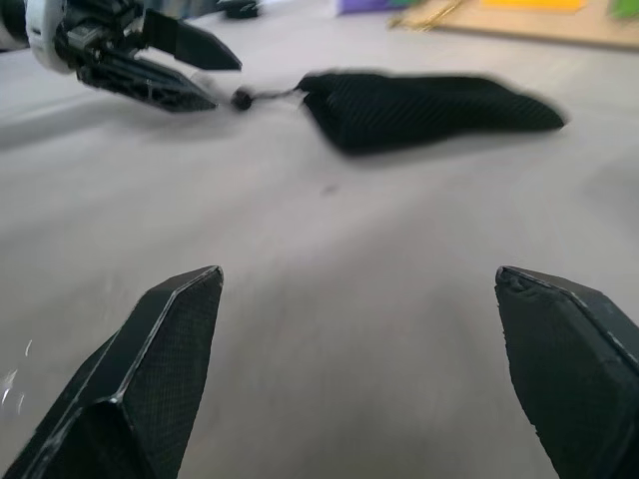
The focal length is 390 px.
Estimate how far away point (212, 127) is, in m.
0.250
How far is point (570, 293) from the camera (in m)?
0.072
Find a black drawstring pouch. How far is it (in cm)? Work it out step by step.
Pixel: (366, 112)
Endpoints: (311, 113), (557, 113)
Size in pixels = 557 - 311 = 246 px
Real size ≈ 14.4 cm
Distance = focal length × real size / size in pixels = 390 × 14.4 / 246 = 22.8 cm
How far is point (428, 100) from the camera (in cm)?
22.3
